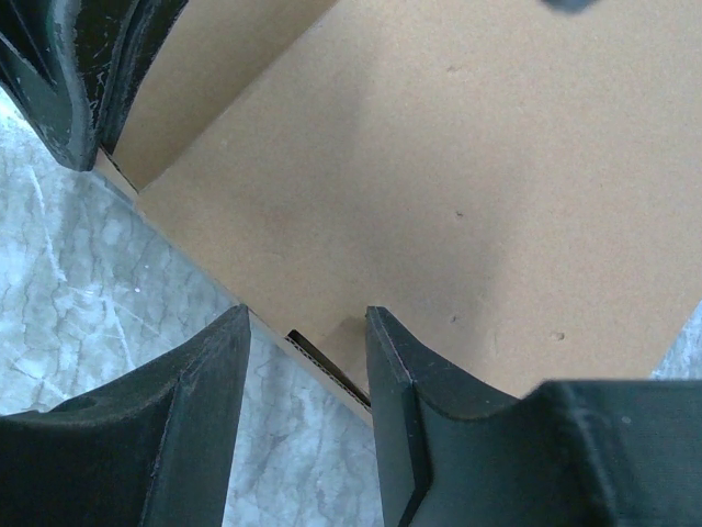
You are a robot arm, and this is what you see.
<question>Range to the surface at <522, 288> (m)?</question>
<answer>0.168 metres.</answer>
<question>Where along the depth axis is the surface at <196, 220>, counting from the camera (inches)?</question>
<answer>5.5 inches.</answer>
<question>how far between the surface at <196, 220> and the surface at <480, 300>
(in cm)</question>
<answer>9.6 centimetres.</answer>
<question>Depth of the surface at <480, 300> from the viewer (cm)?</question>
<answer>16.4 centimetres.</answer>
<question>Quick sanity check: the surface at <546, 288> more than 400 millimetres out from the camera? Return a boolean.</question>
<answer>False</answer>
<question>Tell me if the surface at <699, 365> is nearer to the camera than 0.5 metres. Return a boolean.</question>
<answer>True</answer>
